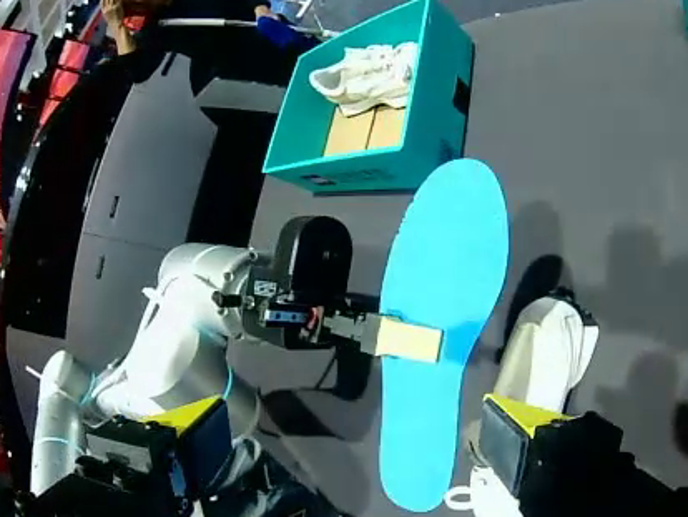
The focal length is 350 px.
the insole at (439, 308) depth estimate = 226 millimeters
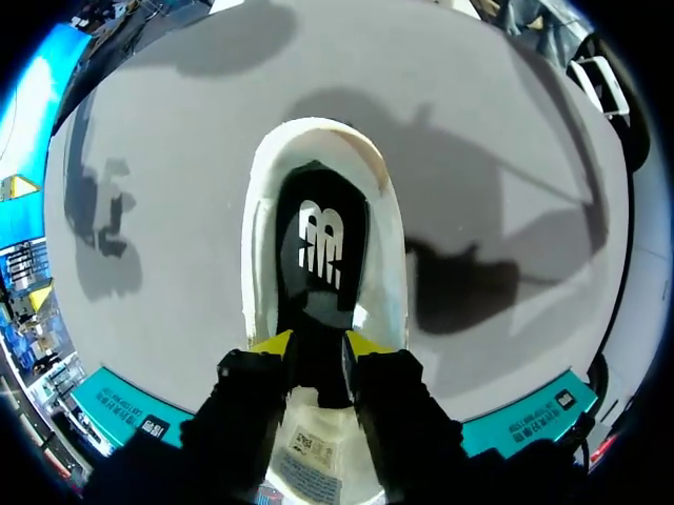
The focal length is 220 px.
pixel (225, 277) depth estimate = 198 millimeters
